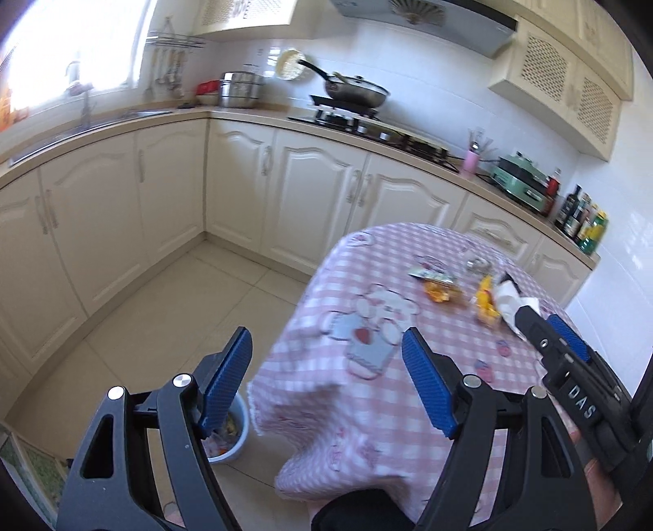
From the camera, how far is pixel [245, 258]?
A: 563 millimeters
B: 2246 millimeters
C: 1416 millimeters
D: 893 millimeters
C
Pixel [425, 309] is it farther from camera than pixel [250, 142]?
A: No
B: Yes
A
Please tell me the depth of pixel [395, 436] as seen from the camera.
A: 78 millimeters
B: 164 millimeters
B
